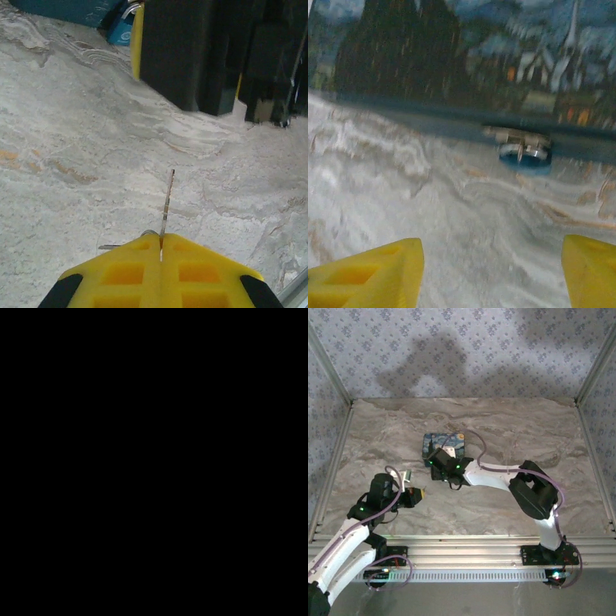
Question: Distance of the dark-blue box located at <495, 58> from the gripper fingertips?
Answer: 2.6 in.

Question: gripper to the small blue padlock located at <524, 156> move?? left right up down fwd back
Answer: Right by 0.6 in, up by 0.9 in, forward by 1.2 in.

